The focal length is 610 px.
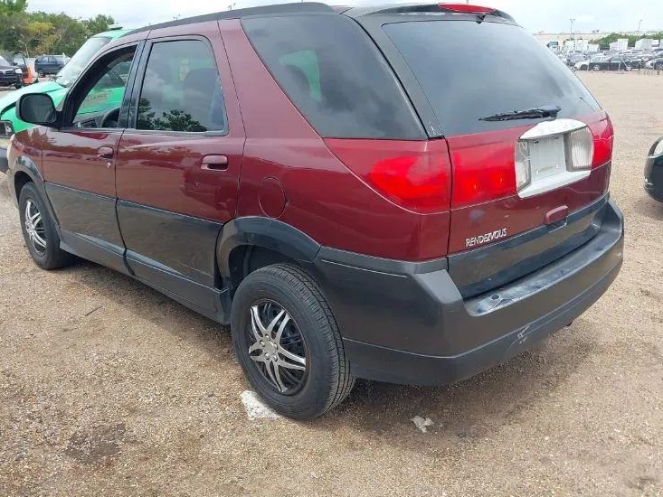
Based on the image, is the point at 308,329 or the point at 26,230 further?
the point at 26,230

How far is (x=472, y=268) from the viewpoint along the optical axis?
2.39m

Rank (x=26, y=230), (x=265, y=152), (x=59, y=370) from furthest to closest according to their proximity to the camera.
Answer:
(x=26, y=230), (x=59, y=370), (x=265, y=152)

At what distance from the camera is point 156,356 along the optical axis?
363 centimetres

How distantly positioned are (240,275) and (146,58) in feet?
4.75

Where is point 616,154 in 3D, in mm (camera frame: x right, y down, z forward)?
(4484, -1487, 9378)

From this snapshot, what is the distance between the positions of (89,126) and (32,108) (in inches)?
18.2

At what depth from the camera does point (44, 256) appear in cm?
498

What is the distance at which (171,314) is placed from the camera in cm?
419

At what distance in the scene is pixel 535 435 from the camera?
2795 mm

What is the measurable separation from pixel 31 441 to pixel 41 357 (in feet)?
2.87

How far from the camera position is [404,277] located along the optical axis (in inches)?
89.2

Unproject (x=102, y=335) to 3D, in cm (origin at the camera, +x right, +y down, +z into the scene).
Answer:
(-145, 55, 391)

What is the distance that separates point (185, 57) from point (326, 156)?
1.32 m

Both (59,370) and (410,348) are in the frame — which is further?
(59,370)

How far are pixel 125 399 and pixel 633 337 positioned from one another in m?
2.94

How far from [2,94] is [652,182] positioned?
28642 mm

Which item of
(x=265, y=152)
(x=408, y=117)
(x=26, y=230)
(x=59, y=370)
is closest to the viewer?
(x=408, y=117)

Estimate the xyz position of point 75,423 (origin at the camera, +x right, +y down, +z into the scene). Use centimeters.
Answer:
(-124, 85, 301)

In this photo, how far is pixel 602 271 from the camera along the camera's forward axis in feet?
9.76

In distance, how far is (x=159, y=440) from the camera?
286 centimetres

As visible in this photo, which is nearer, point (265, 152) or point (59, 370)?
point (265, 152)

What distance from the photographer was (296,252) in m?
2.58
